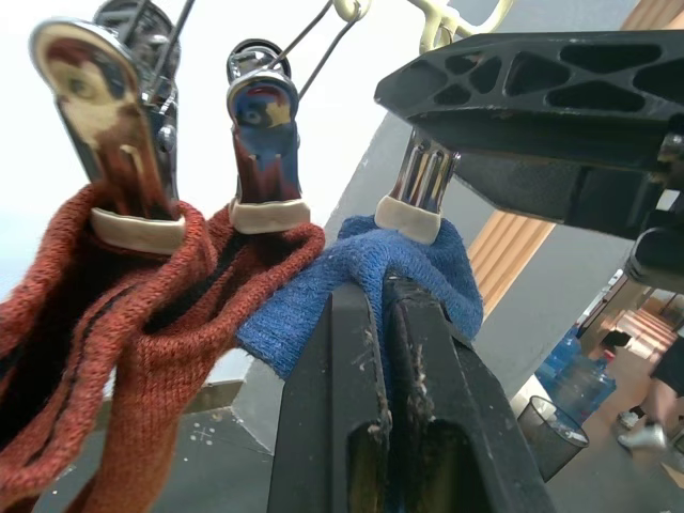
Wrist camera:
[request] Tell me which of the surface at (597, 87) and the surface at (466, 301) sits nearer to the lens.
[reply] surface at (597, 87)
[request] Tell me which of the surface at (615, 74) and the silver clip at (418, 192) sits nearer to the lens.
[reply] surface at (615, 74)
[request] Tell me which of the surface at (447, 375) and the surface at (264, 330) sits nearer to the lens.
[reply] surface at (447, 375)
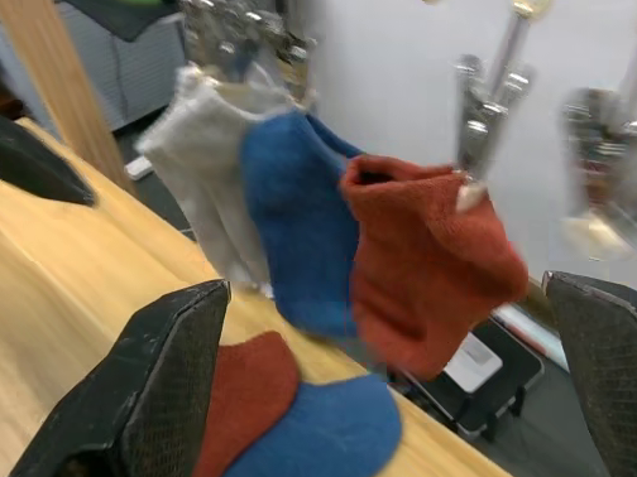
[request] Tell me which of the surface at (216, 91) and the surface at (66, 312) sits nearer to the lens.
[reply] surface at (216, 91)
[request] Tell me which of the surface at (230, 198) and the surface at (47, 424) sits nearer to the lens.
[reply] surface at (47, 424)
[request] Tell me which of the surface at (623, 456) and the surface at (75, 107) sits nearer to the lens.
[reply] surface at (623, 456)
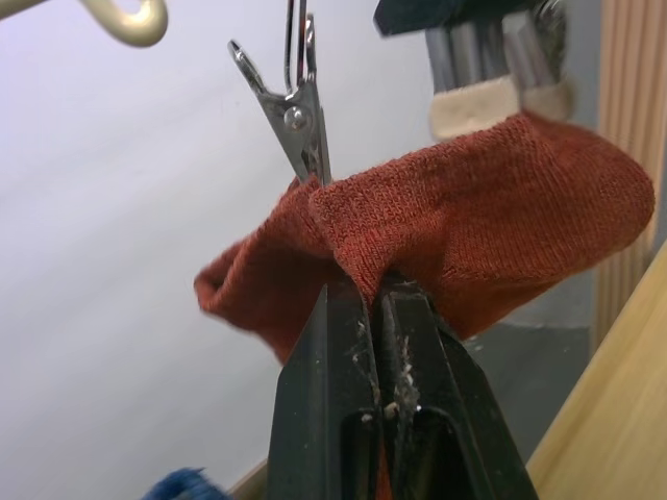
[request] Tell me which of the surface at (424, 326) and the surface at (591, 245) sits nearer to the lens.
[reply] surface at (424, 326)
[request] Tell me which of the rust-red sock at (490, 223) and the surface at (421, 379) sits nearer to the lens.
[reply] surface at (421, 379)
